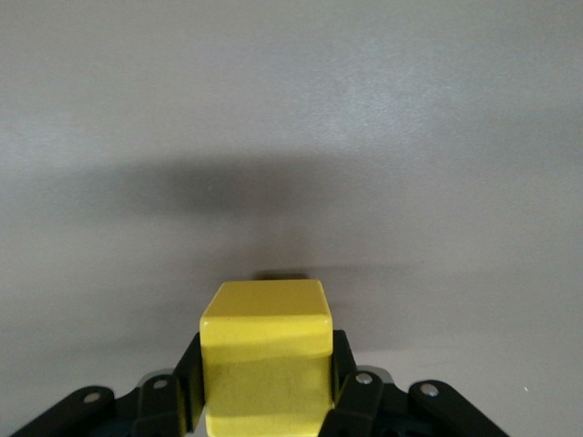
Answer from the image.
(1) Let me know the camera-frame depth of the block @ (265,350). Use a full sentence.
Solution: Measured from the camera, the block @ (265,350) is 5.1 inches away.
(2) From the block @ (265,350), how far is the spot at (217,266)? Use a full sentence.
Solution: From the block @ (265,350) to the spot at (217,266) it is 2.6 inches.
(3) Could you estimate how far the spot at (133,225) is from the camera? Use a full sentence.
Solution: The spot at (133,225) is at a depth of 7.1 inches.
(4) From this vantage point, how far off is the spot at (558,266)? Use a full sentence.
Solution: From the viewpoint of this photo, the spot at (558,266) is 7.2 inches away.
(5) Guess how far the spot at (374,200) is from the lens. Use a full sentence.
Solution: Seen from the camera, the spot at (374,200) lies at a depth of 7.0 inches.
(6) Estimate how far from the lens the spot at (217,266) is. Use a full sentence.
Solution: The camera is separated from the spot at (217,266) by 7.3 inches.
